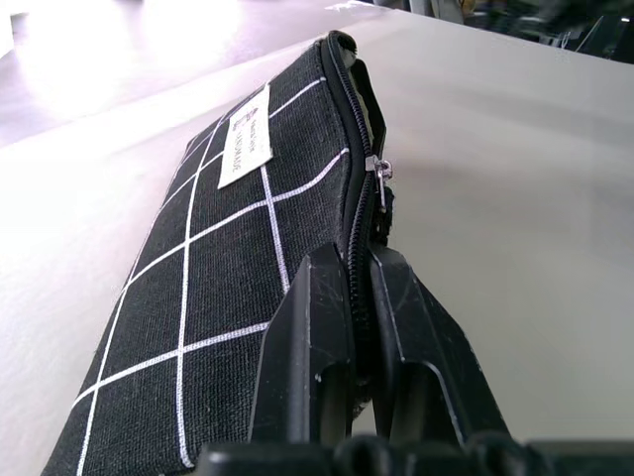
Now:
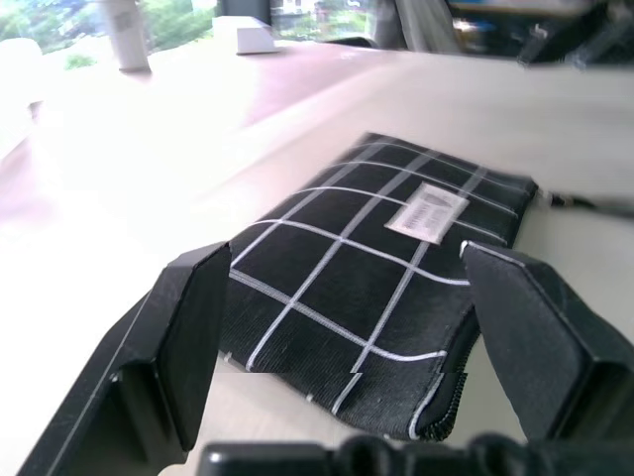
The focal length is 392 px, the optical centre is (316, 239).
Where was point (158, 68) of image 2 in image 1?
out of view
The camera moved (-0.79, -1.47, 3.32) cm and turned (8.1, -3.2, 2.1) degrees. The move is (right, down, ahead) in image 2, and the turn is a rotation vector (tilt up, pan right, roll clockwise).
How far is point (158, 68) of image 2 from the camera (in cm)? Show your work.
Same point in image 1: out of view, so can't triangulate
Depth ≈ 58.0 cm
